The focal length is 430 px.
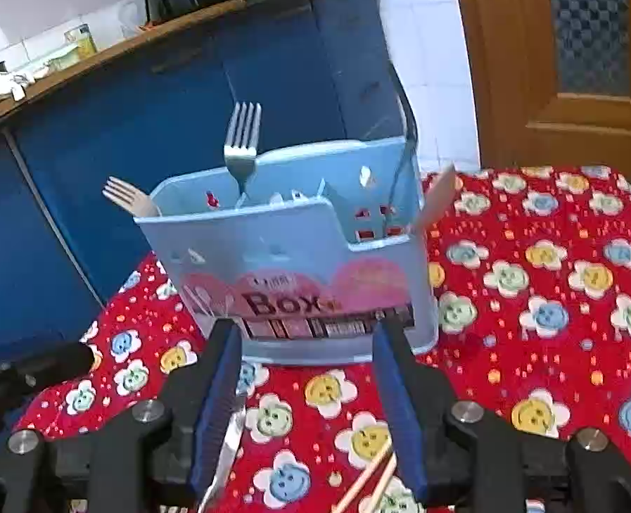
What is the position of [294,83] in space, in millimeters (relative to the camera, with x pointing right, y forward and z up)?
(-53, 1045, 443)

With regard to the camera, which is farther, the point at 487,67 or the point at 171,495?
the point at 487,67

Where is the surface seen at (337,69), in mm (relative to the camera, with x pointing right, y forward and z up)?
(67, 1182, 547)

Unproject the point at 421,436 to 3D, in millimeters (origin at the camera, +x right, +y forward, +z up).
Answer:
(21, 78, -36)

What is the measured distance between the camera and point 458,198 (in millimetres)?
456

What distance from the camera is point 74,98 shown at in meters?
0.60

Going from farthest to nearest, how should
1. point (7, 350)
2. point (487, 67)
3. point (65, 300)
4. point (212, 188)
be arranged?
1. point (487, 67)
2. point (65, 300)
3. point (212, 188)
4. point (7, 350)

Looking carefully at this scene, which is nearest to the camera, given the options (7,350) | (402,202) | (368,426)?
(7,350)

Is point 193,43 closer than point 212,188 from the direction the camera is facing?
No

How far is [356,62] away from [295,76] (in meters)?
0.31

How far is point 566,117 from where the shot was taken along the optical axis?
119.2 cm

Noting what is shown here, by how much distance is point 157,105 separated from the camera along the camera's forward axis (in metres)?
0.74

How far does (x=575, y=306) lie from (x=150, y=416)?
0.32 m

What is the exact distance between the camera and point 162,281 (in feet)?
1.54

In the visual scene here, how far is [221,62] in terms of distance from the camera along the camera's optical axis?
0.84m

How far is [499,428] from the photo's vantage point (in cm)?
7.4

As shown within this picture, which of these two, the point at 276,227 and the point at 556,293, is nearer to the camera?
the point at 276,227

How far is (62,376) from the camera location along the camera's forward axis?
0.580 feet

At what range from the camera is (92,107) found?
0.63m

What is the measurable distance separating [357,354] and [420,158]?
146.9 centimetres

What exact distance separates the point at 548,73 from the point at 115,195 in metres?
1.35

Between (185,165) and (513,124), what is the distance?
109.7 centimetres

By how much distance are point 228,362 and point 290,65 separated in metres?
1.04
